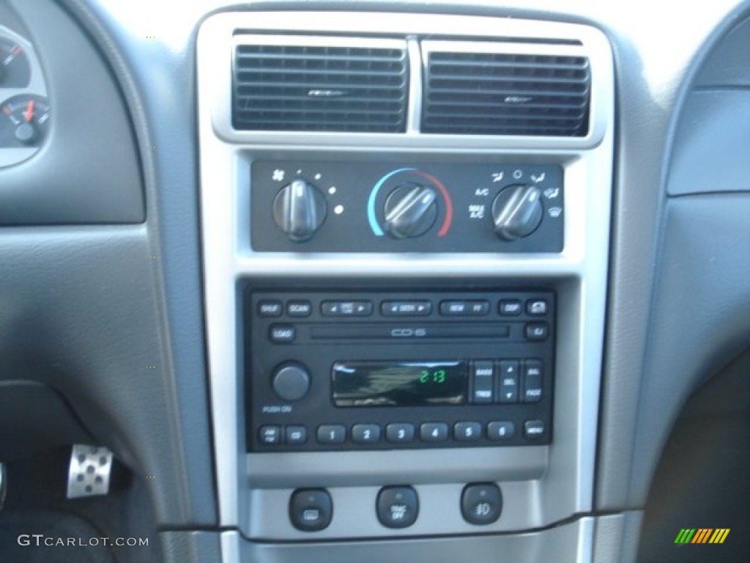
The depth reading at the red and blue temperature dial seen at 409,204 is 74.9 cm.
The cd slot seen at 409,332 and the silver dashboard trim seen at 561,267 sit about 10.3 cm from each other.
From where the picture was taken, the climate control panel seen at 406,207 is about 74.8 cm away.
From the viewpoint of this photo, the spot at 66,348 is 77.0 cm away.
